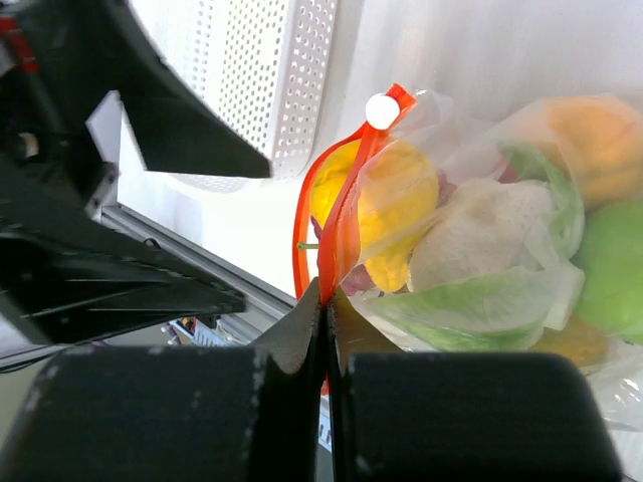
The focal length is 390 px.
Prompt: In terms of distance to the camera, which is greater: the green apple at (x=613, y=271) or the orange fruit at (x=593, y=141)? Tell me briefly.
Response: The more distant is the orange fruit.

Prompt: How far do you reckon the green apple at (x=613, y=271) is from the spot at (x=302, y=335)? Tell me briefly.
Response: About 19.4 cm, straight-line.

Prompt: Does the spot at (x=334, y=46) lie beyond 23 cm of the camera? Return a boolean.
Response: true

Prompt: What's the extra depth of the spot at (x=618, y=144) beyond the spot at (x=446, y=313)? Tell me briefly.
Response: 4.5 cm farther.

